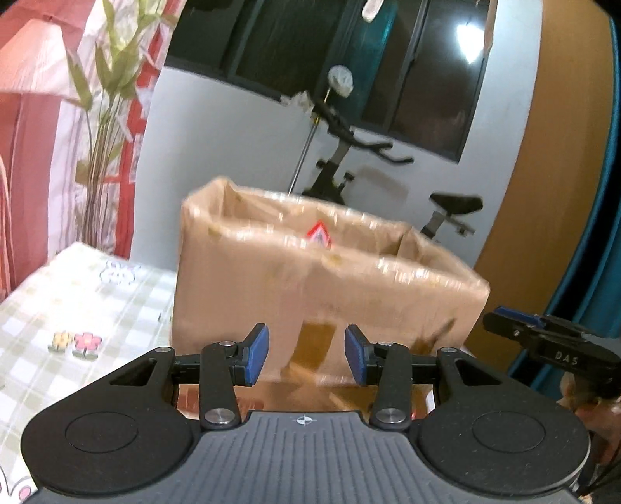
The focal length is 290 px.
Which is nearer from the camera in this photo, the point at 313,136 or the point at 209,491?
the point at 209,491

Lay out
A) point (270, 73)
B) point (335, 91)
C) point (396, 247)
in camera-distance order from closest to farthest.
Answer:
point (396, 247)
point (270, 73)
point (335, 91)

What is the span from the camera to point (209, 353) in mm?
93

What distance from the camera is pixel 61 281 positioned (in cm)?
36.7

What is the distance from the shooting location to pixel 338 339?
238 mm

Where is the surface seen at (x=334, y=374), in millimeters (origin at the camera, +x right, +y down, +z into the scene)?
(27, 104, 256)

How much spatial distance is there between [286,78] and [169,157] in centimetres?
93.2

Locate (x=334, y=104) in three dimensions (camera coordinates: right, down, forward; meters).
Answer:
(0.188, -1.036, 1.680)

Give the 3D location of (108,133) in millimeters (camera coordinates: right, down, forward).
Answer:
(-459, -304, 509)

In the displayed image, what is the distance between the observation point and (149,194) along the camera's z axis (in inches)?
41.64

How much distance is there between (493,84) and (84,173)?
1738 millimetres

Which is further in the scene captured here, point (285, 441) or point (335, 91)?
point (335, 91)

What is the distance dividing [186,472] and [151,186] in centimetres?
123.0

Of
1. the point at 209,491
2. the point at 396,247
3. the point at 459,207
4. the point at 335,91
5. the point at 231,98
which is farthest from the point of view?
the point at 335,91

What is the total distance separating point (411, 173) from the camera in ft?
4.640

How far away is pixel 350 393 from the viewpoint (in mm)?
268

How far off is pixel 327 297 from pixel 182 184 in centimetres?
117.5

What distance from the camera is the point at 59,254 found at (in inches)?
16.70

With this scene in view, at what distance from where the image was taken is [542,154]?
589 millimetres

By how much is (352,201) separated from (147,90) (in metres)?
1.268

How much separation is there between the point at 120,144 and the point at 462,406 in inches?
31.71

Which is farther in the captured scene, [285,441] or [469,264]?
[469,264]

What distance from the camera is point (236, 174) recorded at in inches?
55.77
